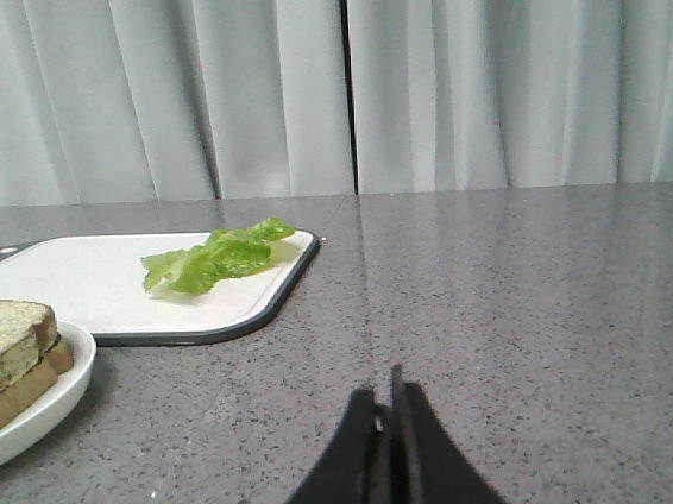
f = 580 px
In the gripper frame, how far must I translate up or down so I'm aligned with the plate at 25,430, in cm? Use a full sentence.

The up/down offset of the plate at 25,430 from the tool axis, in gripper coordinates, is 9.9cm down.

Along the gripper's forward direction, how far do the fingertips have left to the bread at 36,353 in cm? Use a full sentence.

Moving straight along its axis, the tool tip reaches the level of the bread at 36,353 after 19.8cm.

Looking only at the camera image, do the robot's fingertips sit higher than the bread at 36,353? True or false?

False.

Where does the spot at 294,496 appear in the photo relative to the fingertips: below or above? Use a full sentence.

The spot at 294,496 appears below the fingertips in the photo.

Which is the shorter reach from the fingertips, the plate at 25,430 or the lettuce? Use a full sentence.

Given the plate at 25,430 and the lettuce, the closer one to the gripper is the plate.

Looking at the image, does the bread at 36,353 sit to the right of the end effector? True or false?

false

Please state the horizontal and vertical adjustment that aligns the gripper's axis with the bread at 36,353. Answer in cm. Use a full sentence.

The alignment correction needed for the bread at 36,353 in the gripper frame is 19.7cm left and 9.0cm down.

